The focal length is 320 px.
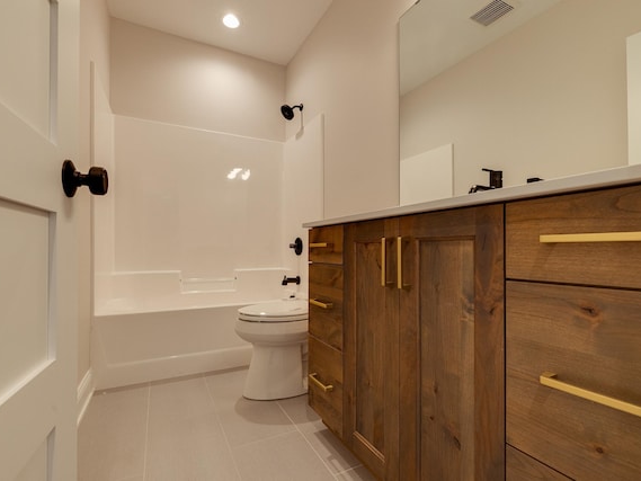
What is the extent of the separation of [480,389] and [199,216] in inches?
98.3

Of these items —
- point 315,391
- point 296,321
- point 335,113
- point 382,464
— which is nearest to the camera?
point 382,464

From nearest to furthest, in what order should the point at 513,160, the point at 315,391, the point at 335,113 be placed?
the point at 513,160 → the point at 315,391 → the point at 335,113

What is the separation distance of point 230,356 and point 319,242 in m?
1.30

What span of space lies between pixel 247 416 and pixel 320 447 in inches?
17.5

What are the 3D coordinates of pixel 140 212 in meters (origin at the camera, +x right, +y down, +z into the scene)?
(-1.44, -0.22, 2.49)

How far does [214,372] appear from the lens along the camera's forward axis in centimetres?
218

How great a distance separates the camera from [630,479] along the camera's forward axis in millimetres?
488

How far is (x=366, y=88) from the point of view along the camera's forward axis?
75.3 inches

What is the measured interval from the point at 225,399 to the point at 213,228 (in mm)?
1456

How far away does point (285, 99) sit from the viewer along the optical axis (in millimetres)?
3049

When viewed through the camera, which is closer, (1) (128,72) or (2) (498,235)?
(2) (498,235)

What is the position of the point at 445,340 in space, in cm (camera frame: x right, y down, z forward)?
(31, 25, 80)

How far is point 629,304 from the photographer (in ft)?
1.63

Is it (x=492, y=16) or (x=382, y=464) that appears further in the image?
(x=492, y=16)

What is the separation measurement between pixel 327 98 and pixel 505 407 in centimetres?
220

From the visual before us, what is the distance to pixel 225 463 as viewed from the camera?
4.08ft

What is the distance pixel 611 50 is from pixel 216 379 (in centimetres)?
241

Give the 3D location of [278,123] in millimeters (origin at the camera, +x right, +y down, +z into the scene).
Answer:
(-407, -1135, 3063)

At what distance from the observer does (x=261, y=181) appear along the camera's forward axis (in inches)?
117

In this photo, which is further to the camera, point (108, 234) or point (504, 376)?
point (108, 234)

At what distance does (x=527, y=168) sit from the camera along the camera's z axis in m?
1.14

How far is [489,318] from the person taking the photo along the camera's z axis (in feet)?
2.27
